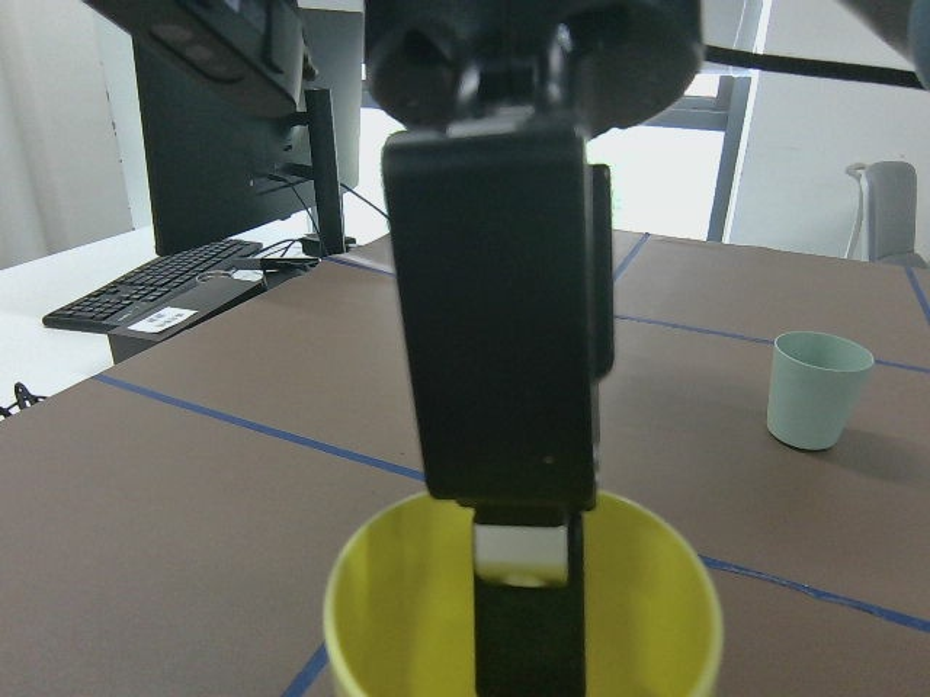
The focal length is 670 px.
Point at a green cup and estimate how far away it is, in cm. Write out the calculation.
Pixel: (821, 371)
Edges: (812, 448), (826, 335)
Span in the image = √((826 − 812)² + (448 − 335)²) = 114 px
Physical span ≈ 10.1 cm
Distance = focal length × physical span / span in the image = 670 × 10.1 / 114 = 59.4 cm
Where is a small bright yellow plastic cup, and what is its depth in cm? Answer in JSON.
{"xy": [398, 613], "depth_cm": 14.5}
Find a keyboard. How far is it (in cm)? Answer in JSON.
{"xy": [143, 289], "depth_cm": 108.9}
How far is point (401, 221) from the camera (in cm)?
10.6
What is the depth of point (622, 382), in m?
0.684
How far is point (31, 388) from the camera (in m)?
0.828
